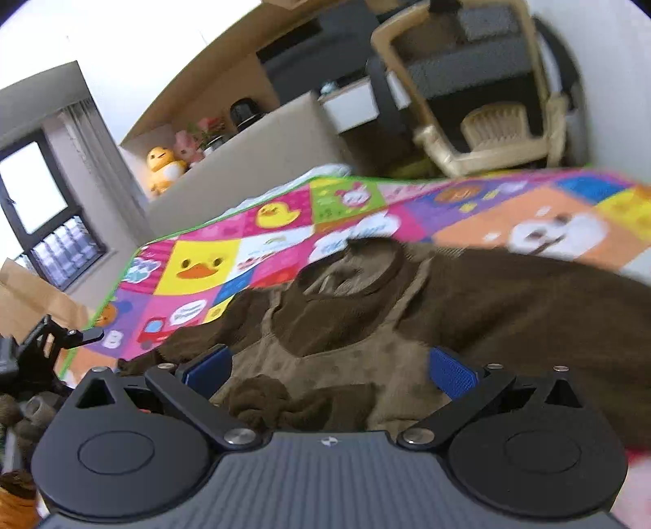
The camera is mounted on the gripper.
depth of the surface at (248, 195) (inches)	57
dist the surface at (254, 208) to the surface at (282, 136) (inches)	22
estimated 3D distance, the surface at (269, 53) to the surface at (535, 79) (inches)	56
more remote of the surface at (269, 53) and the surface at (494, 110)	surface at (269, 53)
